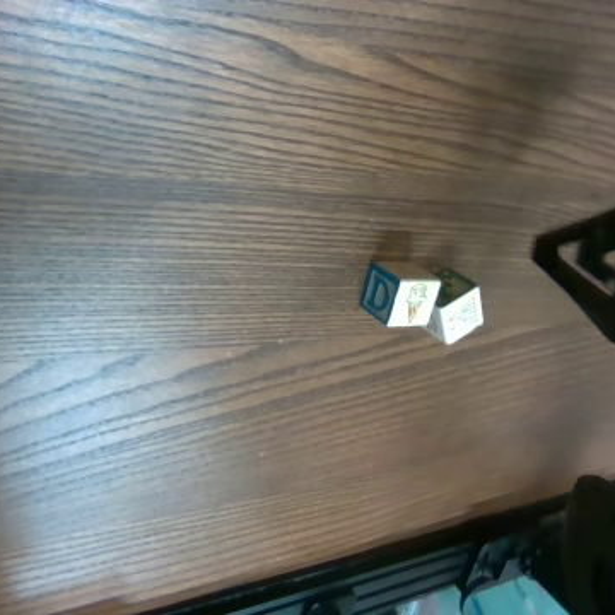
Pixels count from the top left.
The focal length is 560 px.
Q1. The block at pixel (402, 289) — how wide is it in reality? Use millimeters. Answer in JSON.
A1. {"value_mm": 40}

Q2. Depth to the block at pixel (402, 289), please. Use millimeters. Answer in JSON.
A2. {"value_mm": 306}

